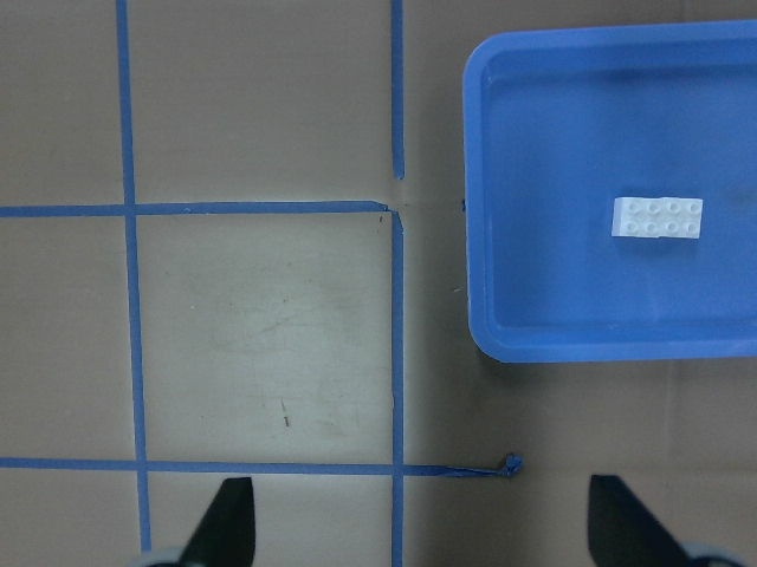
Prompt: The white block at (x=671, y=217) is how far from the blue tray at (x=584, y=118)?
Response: Roughly 10.8 cm.

